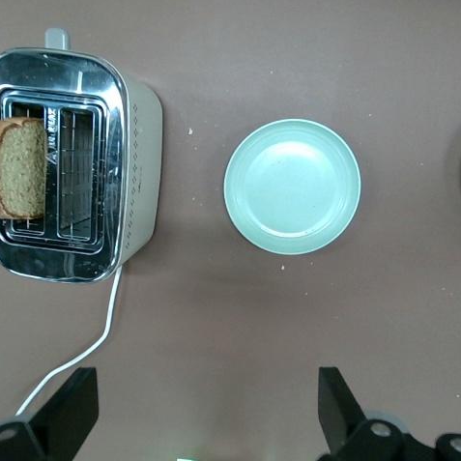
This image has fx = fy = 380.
If the gripper moved right, as seen from its wrist camera, would that carry it toward the slice at column 14, row 142?
Answer: No.
Which direction, left or right as seen by the camera, moves the toaster at column 100, row 115 horizontally farther from the slice at column 14, row 142?
Answer: Right.
